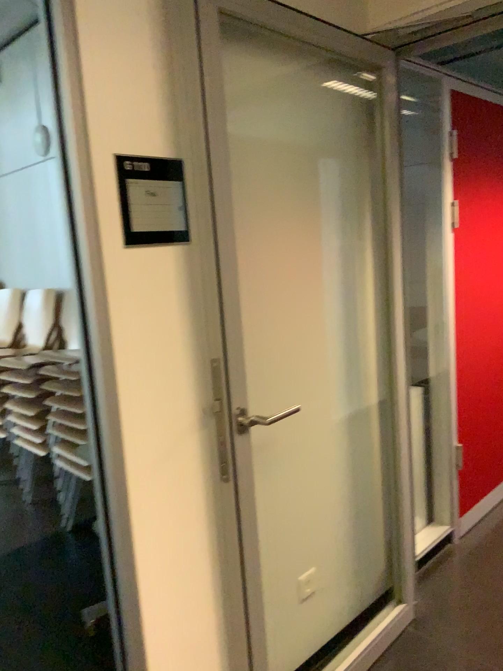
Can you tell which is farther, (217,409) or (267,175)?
(267,175)

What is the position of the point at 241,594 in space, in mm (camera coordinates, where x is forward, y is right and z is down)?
(1473, -25, 703)

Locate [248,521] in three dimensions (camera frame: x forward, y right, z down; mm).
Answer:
(1445, -4, 500)

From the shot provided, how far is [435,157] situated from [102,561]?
2.12 metres

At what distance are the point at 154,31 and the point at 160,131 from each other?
227 millimetres

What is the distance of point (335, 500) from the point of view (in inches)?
80.0

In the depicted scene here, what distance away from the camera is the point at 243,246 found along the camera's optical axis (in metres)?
1.63

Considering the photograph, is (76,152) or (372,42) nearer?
(76,152)

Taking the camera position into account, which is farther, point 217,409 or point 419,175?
point 419,175

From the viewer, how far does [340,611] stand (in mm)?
2104

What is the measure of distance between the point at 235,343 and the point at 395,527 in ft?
4.27

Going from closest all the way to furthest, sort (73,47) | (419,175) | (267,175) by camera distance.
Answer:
(73,47) → (267,175) → (419,175)

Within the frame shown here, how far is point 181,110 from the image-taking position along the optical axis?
1323 millimetres

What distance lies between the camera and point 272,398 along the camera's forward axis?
1761mm

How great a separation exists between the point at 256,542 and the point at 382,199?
121 cm

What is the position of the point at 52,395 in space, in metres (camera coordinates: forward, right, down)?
(2.83, -1.00, 0.34)

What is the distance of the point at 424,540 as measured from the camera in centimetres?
262

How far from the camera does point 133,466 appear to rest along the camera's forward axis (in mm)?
1396

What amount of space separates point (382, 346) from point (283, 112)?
0.92 meters

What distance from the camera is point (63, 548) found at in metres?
2.89

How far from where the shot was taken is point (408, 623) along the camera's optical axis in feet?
7.04

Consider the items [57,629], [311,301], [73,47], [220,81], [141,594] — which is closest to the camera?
[73,47]

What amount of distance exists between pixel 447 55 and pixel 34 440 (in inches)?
108
